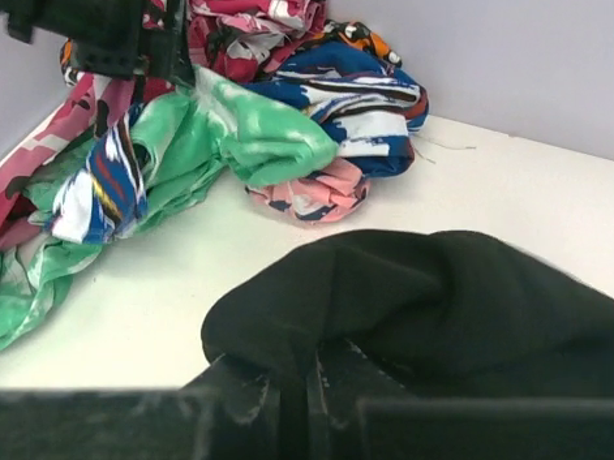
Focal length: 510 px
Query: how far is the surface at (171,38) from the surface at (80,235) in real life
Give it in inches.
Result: about 9.0 inches
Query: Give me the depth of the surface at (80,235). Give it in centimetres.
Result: about 53.9 centimetres
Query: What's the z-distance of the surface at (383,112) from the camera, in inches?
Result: about 23.7 inches
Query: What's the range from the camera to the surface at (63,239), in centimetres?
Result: about 54.8 centimetres
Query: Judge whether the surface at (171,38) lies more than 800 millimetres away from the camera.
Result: no
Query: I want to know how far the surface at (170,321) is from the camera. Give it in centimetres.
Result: about 58.2 centimetres
